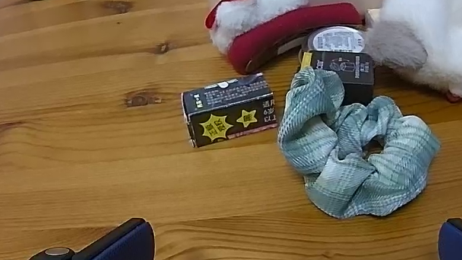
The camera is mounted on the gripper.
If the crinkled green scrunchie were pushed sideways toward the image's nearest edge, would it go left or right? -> Right
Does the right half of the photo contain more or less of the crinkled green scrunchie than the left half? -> More
